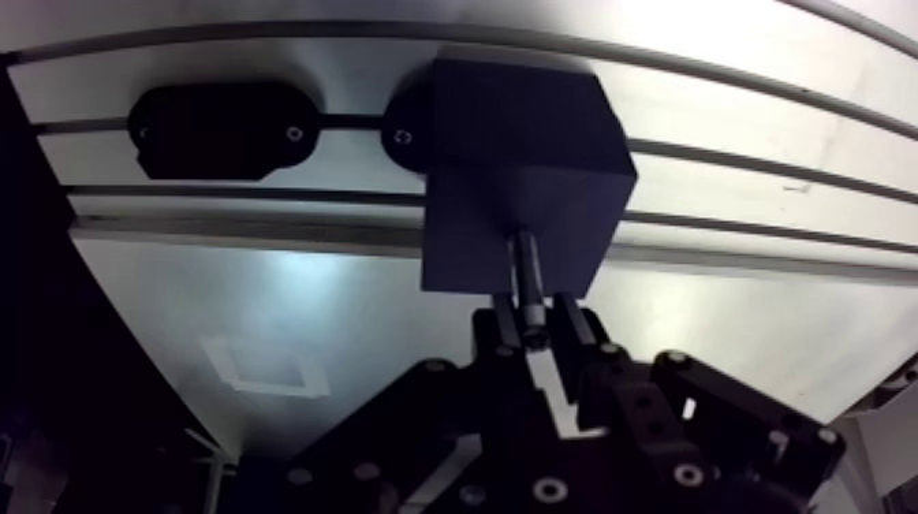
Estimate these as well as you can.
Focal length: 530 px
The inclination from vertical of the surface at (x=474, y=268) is 88 degrees.
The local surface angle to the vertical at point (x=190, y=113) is 56 degrees.
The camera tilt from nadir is 47 degrees.
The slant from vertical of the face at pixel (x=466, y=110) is 4 degrees.
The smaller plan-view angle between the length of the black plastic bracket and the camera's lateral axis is 7 degrees.
